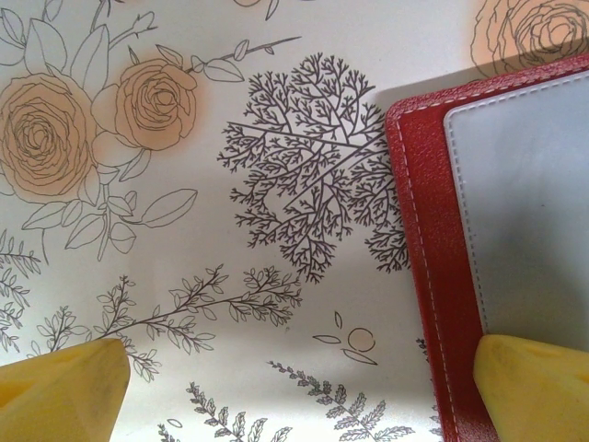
Input: Find the left/right offset of the wallet relative to the tips of the gripper. I need it in m. Return JSON. Count left as positive.
Output: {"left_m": -0.04}
Input: Find the left/right offset of the red card holder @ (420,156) relative to the tips of the gripper. I need it in m. Return JSON. Positive means left.
Output: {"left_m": -0.03}
